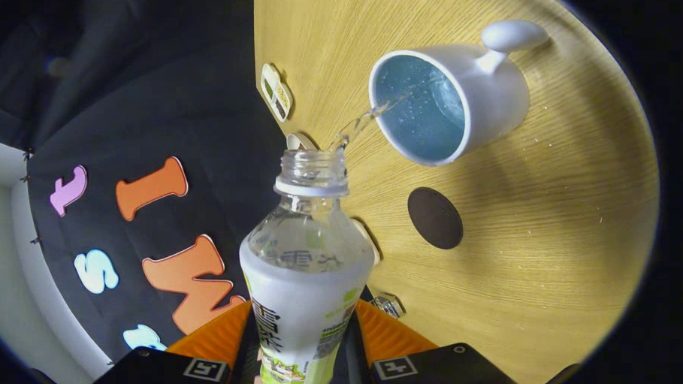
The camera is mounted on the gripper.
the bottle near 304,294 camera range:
83mm.
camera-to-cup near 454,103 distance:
225mm.
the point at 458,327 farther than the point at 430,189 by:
63mm.
